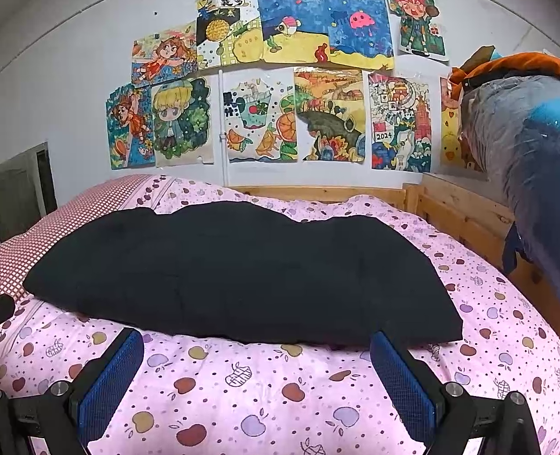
[request] Verify: the surface at (309, 427) has smaller depth from the camera than the surface at (177, 176). True or false?
[reply] true
[request] The surface at (255, 335) nearer to the lens than the surface at (352, 439)? True or false?
[reply] false
[request] Along the viewing direction, how far away is the surface at (258, 336) in millimetres? Digits only.
[reply] 231
[request] The surface at (372, 70) vs the surface at (129, 430): is the first one nearer the camera? True or false?
[reply] false
[request] I'd like to know the distance between the surface at (352, 439) and the surface at (309, 427). Report lengths in millimetres. Digits only.
[reply] 33
